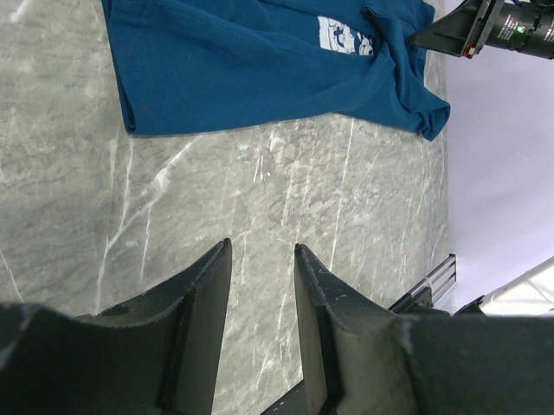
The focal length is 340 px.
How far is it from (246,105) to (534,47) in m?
0.44

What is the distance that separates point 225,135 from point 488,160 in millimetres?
673

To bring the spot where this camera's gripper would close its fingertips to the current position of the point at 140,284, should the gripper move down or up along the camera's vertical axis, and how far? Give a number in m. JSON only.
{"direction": "down", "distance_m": 0.040}

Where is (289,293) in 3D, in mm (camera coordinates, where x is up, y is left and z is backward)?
(-96, -16, -389)

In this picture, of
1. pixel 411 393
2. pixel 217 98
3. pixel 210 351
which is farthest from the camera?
pixel 217 98

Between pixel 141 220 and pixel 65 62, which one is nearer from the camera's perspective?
pixel 65 62

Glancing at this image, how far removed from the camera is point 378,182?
0.54 m

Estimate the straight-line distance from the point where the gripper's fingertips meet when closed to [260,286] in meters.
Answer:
0.21

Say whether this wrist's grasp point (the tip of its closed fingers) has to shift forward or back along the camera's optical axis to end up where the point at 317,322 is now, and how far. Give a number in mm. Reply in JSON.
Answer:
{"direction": "back", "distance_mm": 78}

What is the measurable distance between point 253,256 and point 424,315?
44.5cm

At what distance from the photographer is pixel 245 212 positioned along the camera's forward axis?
336 mm

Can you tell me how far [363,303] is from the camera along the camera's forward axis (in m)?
0.08

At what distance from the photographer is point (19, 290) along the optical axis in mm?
205

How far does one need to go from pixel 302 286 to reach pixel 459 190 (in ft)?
2.65

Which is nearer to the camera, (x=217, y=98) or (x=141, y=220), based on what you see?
(x=141, y=220)

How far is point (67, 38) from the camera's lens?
218 millimetres

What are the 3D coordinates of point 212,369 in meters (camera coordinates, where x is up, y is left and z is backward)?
(-0.053, 0.021, -0.111)

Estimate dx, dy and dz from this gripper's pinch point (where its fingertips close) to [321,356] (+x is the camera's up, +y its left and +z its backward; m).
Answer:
(-0.010, -0.015, 0.086)

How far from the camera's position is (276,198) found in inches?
14.45

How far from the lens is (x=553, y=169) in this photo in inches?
26.62

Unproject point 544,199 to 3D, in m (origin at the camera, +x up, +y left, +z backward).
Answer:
(0.022, -0.557, -0.695)

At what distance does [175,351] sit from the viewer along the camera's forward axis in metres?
0.07

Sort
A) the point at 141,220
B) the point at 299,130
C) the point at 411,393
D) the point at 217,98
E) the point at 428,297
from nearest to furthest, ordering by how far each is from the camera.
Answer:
1. the point at 411,393
2. the point at 141,220
3. the point at 217,98
4. the point at 299,130
5. the point at 428,297

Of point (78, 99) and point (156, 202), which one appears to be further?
point (156, 202)

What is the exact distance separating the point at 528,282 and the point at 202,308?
56.1cm

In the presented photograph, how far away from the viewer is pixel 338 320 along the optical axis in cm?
6.8

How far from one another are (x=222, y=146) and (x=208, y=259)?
0.684 feet
